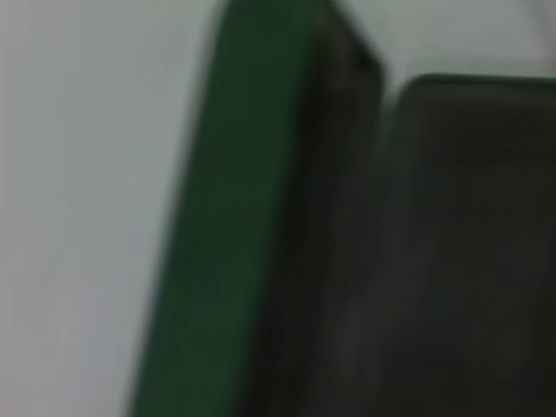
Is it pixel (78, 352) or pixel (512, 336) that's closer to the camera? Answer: Pixel (512, 336)
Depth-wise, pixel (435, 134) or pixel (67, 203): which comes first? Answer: Pixel (435, 134)
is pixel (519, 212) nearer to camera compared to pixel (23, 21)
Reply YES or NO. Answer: YES
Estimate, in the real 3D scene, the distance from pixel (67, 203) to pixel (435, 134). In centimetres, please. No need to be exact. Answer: Roughly 11 centimeters
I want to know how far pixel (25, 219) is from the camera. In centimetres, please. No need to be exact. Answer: Roughly 28 centimeters
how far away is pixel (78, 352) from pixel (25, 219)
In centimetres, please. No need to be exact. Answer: Roughly 4 centimeters
